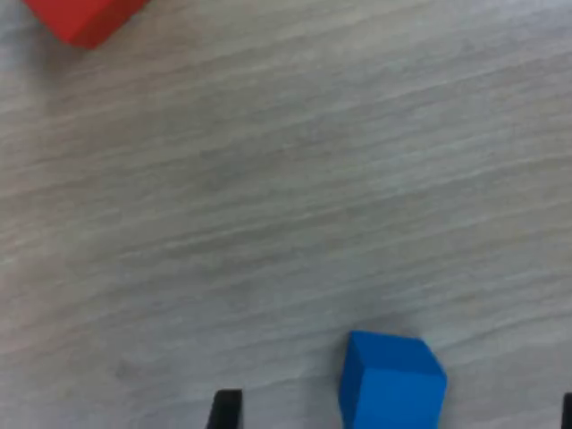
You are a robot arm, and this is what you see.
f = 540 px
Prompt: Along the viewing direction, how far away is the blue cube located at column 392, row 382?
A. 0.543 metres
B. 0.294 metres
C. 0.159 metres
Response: C.

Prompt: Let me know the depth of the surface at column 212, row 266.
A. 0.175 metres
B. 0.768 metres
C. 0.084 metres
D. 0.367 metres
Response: A.

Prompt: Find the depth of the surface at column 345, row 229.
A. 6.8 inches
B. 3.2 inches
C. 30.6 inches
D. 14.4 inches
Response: A.

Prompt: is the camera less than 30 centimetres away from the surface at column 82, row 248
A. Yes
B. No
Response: A.

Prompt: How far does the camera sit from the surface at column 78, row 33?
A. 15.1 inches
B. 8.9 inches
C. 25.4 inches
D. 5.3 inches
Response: D.

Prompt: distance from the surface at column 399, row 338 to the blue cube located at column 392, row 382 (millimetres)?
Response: 24 millimetres

